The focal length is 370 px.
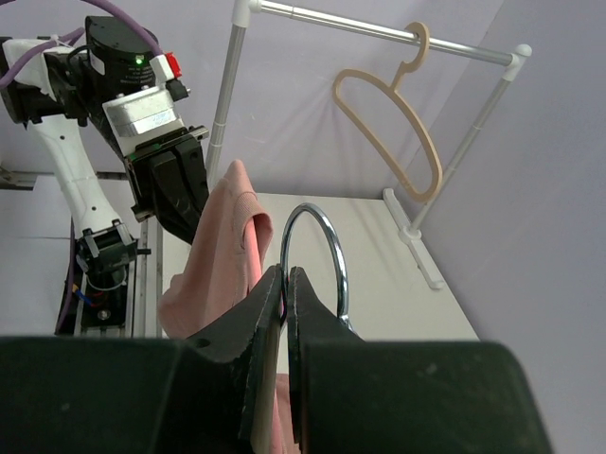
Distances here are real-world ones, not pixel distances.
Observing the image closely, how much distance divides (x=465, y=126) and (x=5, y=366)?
40.14 inches

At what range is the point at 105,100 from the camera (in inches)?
13.39

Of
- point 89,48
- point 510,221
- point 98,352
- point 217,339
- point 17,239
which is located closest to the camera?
point 98,352

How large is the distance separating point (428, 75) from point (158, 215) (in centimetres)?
78.5

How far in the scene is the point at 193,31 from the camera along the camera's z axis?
27.92 inches

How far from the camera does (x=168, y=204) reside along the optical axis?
0.357 m

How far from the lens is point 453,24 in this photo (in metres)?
0.818

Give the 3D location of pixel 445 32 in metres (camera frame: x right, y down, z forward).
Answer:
(0.321, -0.452, 0.829)

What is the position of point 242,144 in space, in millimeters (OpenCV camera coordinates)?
(-151, -221, 926)

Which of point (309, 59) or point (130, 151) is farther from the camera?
point (309, 59)

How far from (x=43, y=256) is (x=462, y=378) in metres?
0.844

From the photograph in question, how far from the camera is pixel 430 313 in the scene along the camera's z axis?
2.894 ft

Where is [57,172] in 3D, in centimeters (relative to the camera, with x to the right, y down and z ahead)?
(-38.8, -9.5, 57.8)

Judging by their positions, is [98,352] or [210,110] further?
[210,110]

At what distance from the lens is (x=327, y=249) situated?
0.934 metres

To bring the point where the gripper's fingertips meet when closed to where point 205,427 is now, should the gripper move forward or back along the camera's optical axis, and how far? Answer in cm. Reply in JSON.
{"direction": "back", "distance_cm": 10.6}

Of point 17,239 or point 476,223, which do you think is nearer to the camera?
point 17,239

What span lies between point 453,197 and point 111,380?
1033mm

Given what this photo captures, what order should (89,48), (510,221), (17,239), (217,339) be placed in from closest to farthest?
(217,339)
(89,48)
(17,239)
(510,221)

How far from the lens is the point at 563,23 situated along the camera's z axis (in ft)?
2.331

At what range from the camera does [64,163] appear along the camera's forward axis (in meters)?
0.571

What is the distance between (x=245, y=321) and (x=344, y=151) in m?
0.970

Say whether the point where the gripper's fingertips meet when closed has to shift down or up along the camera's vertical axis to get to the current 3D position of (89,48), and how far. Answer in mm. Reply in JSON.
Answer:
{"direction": "up", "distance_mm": 175}

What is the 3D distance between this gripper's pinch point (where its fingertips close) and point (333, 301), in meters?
0.695

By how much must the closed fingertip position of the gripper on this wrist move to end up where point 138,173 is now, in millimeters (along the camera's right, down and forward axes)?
(-139, -69, 177)

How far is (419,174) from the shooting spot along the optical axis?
3.525 ft

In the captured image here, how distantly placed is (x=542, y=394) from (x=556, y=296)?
20.3cm
